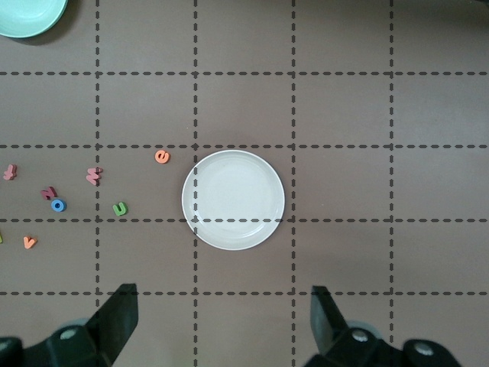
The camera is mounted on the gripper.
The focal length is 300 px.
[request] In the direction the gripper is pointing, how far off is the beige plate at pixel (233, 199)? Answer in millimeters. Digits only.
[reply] 428
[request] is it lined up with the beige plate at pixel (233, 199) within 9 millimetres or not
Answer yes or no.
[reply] no
